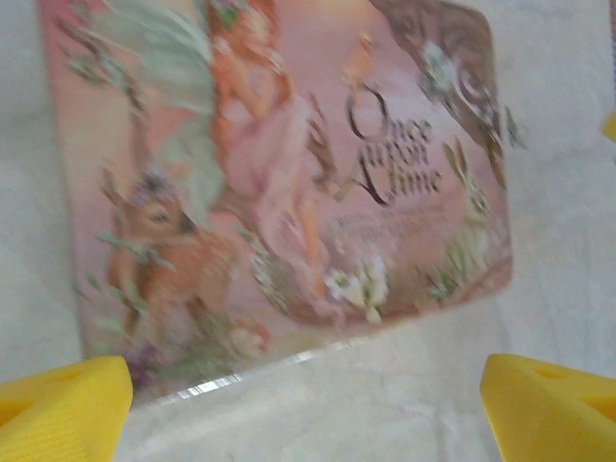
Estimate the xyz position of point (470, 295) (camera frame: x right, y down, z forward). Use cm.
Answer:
(9.9, 3.7, 22.2)

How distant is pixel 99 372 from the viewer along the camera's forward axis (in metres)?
0.080

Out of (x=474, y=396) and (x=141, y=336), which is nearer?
(x=141, y=336)

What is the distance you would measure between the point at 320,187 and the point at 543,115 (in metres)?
0.385

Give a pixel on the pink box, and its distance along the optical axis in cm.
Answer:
[289, 173], 16.6 cm

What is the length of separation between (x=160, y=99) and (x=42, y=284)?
12.1 centimetres

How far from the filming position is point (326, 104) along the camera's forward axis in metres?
0.176

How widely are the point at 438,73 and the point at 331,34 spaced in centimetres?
7.3

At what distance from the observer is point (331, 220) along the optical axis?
6.94 inches

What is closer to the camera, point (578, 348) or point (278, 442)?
point (278, 442)

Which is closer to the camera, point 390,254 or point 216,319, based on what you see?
point 216,319

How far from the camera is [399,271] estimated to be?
19.6cm

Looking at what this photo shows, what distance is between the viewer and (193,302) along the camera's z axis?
0.468ft

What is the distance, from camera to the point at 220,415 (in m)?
0.233

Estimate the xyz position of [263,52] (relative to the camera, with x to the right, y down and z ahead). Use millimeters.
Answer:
(-17, -76, 160)

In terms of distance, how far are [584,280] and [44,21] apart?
1.866 feet

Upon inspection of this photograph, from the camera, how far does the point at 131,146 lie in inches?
5.21

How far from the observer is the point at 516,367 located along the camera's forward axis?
0.081 metres
